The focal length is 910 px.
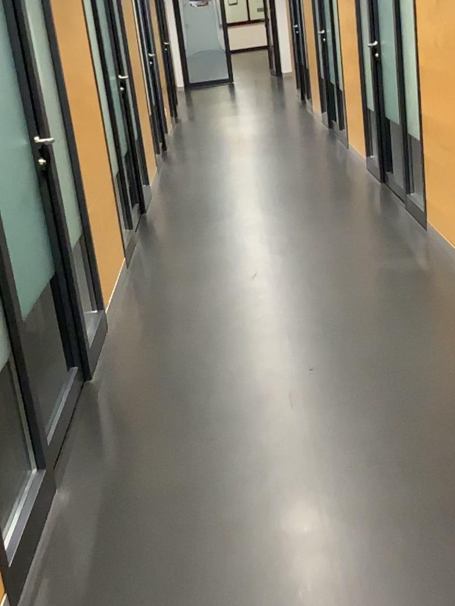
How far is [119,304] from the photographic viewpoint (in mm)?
4733

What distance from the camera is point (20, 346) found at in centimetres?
365

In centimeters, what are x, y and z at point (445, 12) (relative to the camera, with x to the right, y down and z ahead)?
(103, -137, 429)

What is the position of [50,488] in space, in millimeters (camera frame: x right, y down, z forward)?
(-564, 591, 2925)

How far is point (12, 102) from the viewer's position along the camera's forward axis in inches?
132

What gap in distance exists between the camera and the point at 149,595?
2353 millimetres

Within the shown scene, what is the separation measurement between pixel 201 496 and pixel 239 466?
200mm

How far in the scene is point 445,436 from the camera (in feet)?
9.70

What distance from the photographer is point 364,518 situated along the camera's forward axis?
8.41 feet

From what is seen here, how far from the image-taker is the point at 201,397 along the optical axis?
348cm

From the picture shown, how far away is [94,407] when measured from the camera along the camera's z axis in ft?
11.5

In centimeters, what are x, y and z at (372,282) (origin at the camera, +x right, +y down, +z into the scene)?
(72, -10, 453)

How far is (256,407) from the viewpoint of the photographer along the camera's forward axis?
3345 mm
